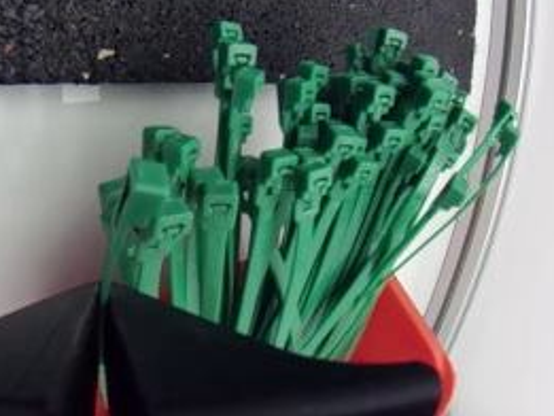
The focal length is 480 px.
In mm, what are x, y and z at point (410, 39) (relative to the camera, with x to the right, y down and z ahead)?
(88, -98, 278)

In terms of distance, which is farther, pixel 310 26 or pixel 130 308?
pixel 310 26

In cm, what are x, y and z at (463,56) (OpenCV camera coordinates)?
(15.0, -10.7, 33.9)

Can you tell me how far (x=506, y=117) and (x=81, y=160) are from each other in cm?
15.1

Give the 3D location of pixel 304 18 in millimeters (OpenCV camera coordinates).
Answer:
(16, -84, 208)

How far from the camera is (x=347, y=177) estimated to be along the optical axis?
0.129 meters

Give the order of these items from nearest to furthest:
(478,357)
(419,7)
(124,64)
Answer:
(124,64), (419,7), (478,357)

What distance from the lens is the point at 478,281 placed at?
50.5cm

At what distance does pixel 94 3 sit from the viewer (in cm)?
13.8

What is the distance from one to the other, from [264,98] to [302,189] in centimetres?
10.6

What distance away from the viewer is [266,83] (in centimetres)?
20.6

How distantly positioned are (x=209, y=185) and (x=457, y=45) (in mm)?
291

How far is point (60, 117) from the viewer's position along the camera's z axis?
155 mm

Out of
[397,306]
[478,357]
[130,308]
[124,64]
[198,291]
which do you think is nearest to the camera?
[130,308]

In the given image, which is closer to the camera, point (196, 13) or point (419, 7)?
point (196, 13)

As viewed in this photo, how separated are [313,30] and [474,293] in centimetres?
40.4

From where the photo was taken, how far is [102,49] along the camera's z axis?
146 millimetres

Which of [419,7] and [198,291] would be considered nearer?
[198,291]

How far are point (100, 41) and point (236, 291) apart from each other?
9.2 cm

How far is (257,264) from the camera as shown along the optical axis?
0.124m

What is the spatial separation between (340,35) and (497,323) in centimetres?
40.5

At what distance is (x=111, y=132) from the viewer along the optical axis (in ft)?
0.564

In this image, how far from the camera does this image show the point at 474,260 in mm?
473
